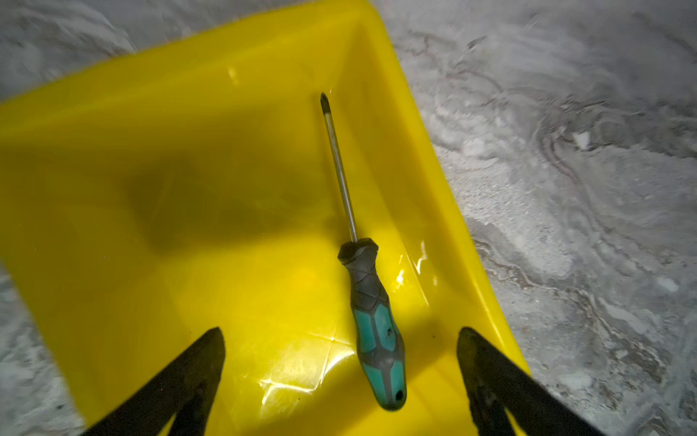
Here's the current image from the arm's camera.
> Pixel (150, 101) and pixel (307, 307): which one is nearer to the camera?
pixel (150, 101)
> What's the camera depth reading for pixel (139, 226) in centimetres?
16
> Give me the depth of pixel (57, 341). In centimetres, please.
9
